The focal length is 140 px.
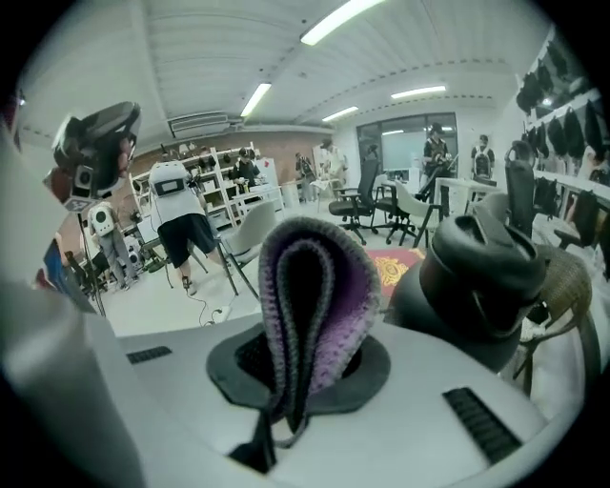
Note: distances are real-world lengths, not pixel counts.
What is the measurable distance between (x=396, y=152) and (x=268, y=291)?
5879 mm

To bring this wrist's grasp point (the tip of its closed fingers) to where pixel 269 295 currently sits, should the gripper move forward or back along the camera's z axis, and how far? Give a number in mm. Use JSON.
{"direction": "back", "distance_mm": 41}

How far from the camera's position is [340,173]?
2.979 m

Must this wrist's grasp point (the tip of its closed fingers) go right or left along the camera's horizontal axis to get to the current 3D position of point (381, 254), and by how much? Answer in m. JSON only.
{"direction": "right", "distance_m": 0.217}

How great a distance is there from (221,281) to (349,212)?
68.11 inches

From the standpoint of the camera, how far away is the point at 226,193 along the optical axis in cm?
319.5

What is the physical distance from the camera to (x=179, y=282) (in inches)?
61.40

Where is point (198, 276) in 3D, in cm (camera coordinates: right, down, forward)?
(-141.7, 51.5, 164.4)

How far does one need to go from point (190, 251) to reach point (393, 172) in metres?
5.986

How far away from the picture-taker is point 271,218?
3.347 feet

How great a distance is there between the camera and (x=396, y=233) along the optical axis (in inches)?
71.77

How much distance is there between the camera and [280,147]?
4.141 meters

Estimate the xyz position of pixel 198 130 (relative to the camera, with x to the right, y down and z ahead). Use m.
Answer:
(-2.527, -2.602, 2.475)

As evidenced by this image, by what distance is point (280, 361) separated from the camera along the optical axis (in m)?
0.062

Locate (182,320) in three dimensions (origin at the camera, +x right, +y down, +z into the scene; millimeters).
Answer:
(-1163, 786, 1014)

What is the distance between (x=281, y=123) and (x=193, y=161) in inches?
116.72

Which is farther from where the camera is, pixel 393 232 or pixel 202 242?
pixel 393 232

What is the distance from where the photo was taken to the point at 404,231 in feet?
4.849

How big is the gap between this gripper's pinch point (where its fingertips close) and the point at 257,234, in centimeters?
90.6

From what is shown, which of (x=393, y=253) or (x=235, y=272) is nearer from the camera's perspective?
(x=393, y=253)

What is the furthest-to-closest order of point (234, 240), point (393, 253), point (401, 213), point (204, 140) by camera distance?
point (204, 140) > point (401, 213) > point (234, 240) > point (393, 253)

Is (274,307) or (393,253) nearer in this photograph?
(274,307)

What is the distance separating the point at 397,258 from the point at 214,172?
386.4cm

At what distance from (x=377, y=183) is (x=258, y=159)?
320.6cm

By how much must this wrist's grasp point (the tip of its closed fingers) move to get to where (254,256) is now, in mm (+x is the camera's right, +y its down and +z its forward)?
(-382, 91, 987)

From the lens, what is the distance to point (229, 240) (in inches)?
34.71

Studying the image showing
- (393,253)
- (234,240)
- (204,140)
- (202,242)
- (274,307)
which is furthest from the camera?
(204,140)
